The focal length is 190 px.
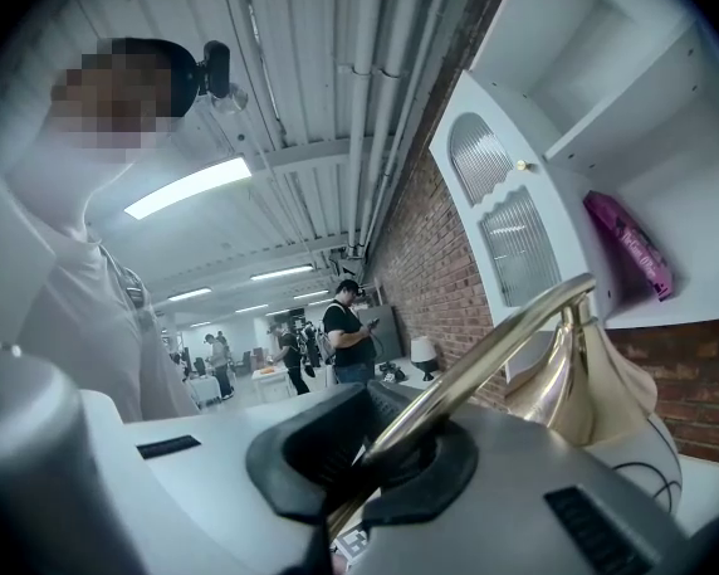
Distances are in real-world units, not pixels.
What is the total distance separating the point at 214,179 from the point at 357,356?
5.944 ft

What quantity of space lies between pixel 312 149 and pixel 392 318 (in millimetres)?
2279

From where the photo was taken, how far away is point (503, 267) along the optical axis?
0.411 meters

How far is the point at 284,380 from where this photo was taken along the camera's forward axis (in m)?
2.771

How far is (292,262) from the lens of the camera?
335.9 centimetres

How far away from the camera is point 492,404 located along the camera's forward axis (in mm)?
903

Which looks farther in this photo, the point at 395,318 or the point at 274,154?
the point at 395,318

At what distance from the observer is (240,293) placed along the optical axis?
334.6 cm

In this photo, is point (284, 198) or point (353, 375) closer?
point (353, 375)

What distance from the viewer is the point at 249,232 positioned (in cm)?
248.2

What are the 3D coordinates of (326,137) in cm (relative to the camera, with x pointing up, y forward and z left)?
(135.9, 145.2, 31.5)

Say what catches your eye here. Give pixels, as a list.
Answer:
- flared brass cone [593, 389]
- slim brass stem [497, 341]

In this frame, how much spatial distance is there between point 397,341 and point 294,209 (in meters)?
2.276

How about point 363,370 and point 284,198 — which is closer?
point 363,370

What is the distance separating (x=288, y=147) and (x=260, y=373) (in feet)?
10.278

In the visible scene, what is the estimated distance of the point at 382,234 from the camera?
2.632 meters

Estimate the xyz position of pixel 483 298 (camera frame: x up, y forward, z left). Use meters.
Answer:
(-0.062, 0.912, -0.673)

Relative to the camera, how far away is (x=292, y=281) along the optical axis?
3.461m
